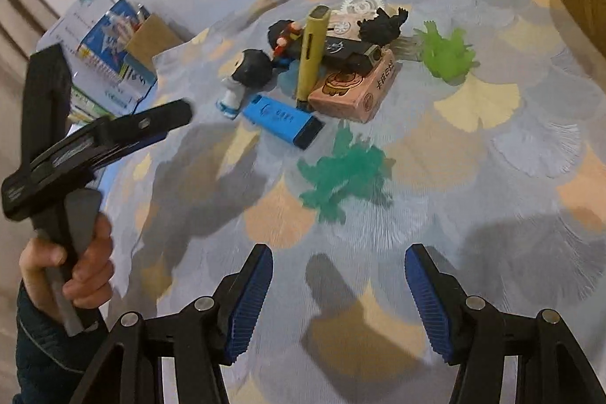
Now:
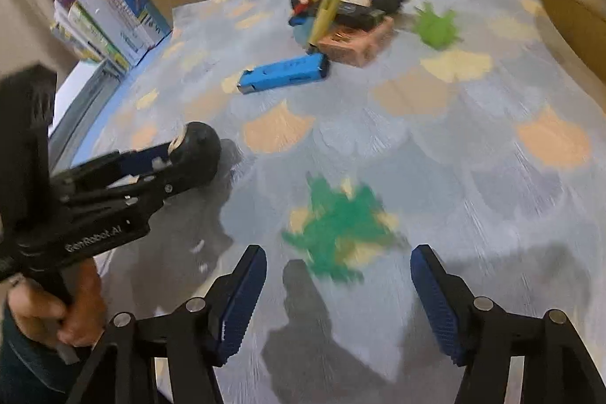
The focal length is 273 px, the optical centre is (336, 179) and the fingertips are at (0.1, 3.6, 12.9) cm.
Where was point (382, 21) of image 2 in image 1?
[378, 58]
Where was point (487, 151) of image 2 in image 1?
[525, 228]
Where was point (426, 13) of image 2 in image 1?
[429, 35]
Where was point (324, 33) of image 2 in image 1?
[313, 85]
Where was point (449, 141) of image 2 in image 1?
[481, 222]
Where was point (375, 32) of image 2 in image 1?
[372, 75]
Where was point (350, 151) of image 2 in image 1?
[366, 244]
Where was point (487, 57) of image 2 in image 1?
[512, 88]
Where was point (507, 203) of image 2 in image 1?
[547, 291]
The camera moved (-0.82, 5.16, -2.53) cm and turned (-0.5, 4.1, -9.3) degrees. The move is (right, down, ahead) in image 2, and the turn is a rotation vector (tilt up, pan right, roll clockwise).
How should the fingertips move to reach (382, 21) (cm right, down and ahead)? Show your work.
In image 1: (378, 58)
Lens distortion: too large to triangulate
Depth by eye ≈ 19.7 cm
Right of the camera ≈ 3.8 cm
Down from the camera ≈ -13.1 cm
From the fingertips = (right, down, depth) − fingertips = (3.8, -13.1, 19.7) − (0.1, 3.6, 12.9) = (3.7, -16.7, 6.8) cm
Would closing now pinch that exact spot? no
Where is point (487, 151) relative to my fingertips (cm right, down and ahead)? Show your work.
In image 1: (525, 228)
Lens distortion: too large to triangulate
Depth by eye ≈ 13.7 cm
Right of the camera ≈ 8.6 cm
Down from the camera ≈ -1.6 cm
From the fingertips = (right, down, depth) − fingertips = (8.6, -1.6, 13.7) − (0.1, 3.6, 12.9) = (8.5, -5.2, 0.8) cm
Would closing now pinch that exact spot? no
